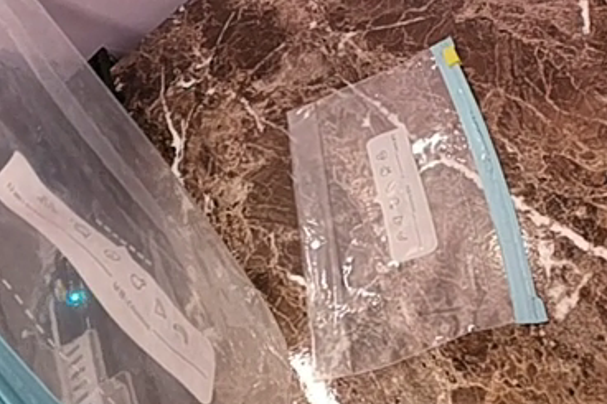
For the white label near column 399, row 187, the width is 1.1 in.
